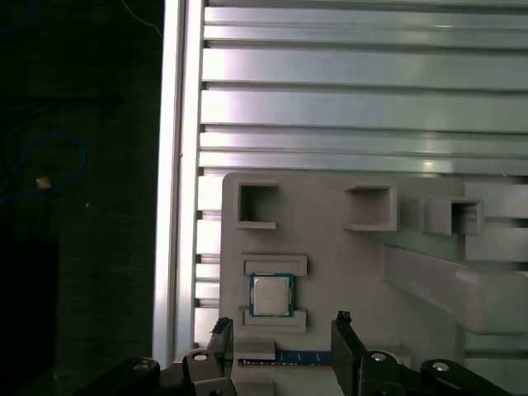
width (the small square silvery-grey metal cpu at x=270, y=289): 4 cm
